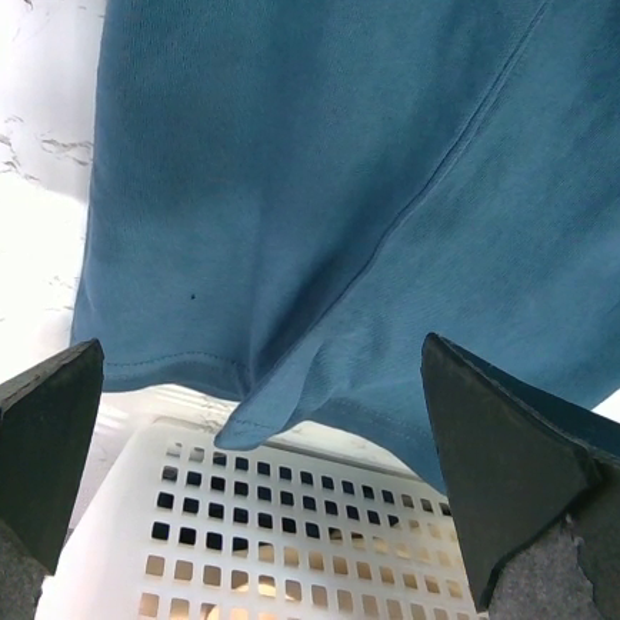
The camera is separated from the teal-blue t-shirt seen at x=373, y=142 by 153mm.
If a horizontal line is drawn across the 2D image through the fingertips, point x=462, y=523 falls below it.
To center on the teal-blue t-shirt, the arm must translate right.
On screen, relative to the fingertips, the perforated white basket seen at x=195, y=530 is lower.
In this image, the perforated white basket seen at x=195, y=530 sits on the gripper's left.
